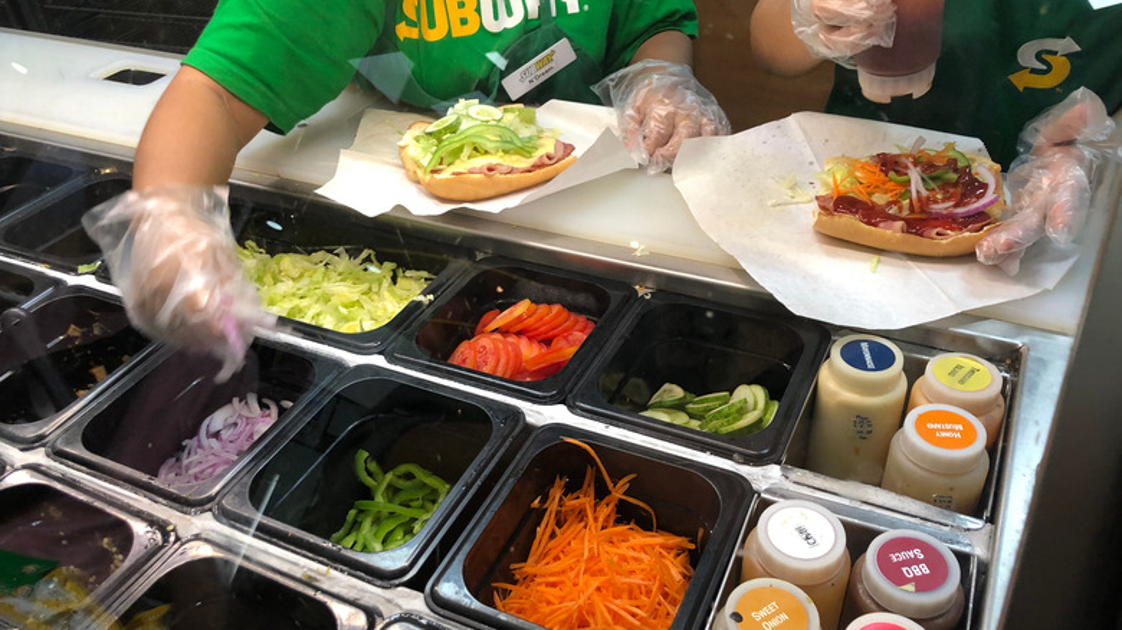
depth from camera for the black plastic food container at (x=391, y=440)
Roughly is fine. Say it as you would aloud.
Seventy-eight centimetres
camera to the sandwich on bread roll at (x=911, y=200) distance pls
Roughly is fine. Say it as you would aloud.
Eighty-three centimetres
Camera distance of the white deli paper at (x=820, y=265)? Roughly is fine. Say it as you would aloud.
Eighty-two centimetres
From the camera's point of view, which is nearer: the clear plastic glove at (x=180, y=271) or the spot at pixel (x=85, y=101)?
The clear plastic glove at (x=180, y=271)
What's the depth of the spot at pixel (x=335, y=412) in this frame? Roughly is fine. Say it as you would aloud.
Seventy-five centimetres
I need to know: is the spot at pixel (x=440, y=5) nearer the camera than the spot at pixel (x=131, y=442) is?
No
